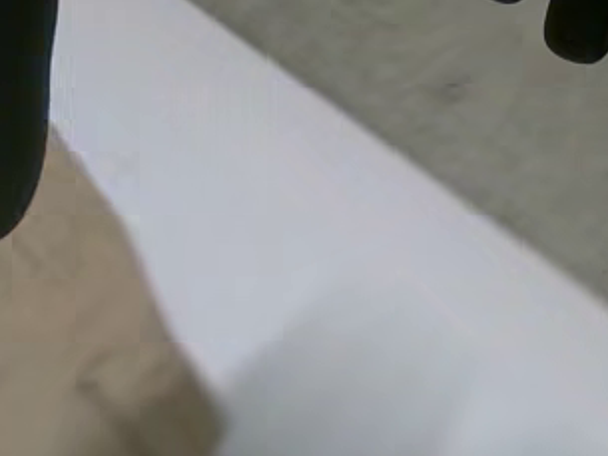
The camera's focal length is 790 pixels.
**Question:** How much more remote from the camera is pixel column 425, row 164 than pixel column 156, row 210? Answer in millimetres. A rough figure will do. Don't use digits.
**Answer:** Two hundred sixteen millimetres

**Question:** From the camera, how far is pixel column 541, row 305? Answer in millimetres. A rough figure will do. Don't use digits.
**Answer:** Five hundred sixty-four millimetres

**Question:** Identify the one closer to the camera: pixel column 351, row 202 or pixel column 407, row 172.
**Answer:** Pixel column 351, row 202

**Question:** How far does pixel column 449, row 100 sit from pixel column 407, row 172? Answer in millimetres. A rough figure will do. Don't use digits.
**Answer:** Sixty-eight millimetres

**Question:** How distant is pixel column 351, row 202 from pixel column 541, row 305? Answer in millimetres. A rough figure will do. Don't use digits.
**Answer:** One hundred fifty-nine millimetres

**Question:** I want the one farther from the camera, pixel column 162, row 281 or pixel column 449, row 100.
**Answer:** Pixel column 449, row 100

